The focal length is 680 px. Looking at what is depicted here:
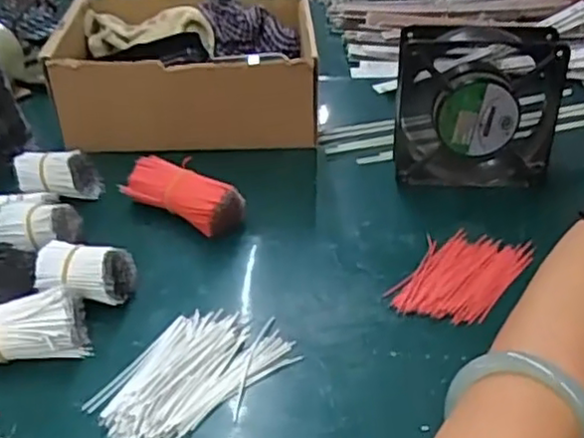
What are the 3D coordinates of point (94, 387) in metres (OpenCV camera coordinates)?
(-0.103, 0.088, 0.366)

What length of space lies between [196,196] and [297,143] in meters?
0.140

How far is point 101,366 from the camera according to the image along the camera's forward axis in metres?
0.379

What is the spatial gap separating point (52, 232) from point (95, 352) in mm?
98

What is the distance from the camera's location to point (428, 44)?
47.0 cm

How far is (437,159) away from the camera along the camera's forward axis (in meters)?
0.524

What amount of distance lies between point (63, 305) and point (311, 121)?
0.267m

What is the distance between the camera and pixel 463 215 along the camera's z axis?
20.60 inches

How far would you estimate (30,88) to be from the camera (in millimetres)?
657

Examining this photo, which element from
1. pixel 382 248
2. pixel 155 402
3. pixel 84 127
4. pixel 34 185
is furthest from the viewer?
pixel 84 127

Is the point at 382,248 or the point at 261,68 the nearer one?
the point at 382,248

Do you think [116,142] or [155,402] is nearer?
[155,402]

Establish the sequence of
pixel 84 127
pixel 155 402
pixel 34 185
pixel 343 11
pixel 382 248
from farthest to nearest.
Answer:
pixel 343 11 → pixel 84 127 → pixel 34 185 → pixel 382 248 → pixel 155 402

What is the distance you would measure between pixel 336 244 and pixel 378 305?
0.213 ft

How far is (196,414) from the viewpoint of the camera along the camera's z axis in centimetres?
34.6

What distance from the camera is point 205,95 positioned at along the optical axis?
21.20 inches

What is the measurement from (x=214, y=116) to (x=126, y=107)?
2.66 inches

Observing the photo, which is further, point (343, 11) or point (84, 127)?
point (343, 11)

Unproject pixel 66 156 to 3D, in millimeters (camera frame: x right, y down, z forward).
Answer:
(-162, -45, 506)

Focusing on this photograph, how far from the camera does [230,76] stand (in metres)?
0.526

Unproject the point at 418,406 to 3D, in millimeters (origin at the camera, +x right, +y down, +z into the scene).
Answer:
(66, 97, 352)

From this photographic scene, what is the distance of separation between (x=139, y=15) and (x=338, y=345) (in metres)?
0.392

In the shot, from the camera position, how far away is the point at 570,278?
0.331 m
